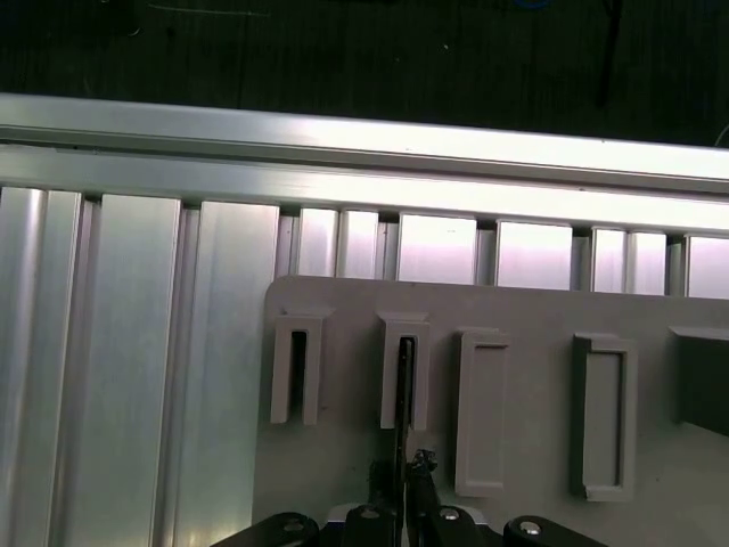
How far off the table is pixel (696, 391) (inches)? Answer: 0.7in.
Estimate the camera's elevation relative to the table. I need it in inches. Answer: 7.0in.
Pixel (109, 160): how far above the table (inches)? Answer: 0.0in.
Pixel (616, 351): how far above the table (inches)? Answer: 0.7in.
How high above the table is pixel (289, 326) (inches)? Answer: 1.1in.
